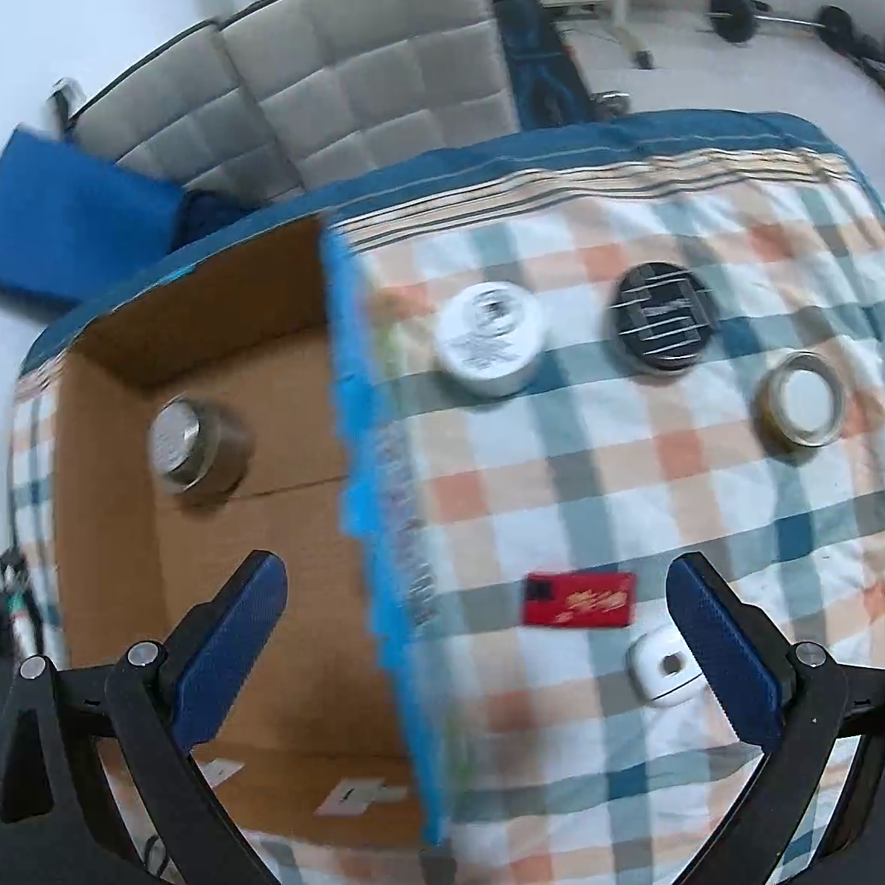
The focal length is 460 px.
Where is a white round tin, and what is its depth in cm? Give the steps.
Location: (491, 349)
Edge pixels: (489, 281), (489, 398)
Size in pixels = 398 - 281 = 117 px
Real size ≈ 7.7 cm
Distance = focal length × real size / size in pixels = 460 × 7.7 / 117 = 30.3 cm
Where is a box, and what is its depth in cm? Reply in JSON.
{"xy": [240, 527], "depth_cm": 31.0}
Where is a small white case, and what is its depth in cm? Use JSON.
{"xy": [663, 670], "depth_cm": 24.1}
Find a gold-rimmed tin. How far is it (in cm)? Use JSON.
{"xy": [804, 408], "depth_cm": 25.1}
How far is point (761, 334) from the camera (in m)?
0.283
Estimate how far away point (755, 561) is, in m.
0.253
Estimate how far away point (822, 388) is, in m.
0.250
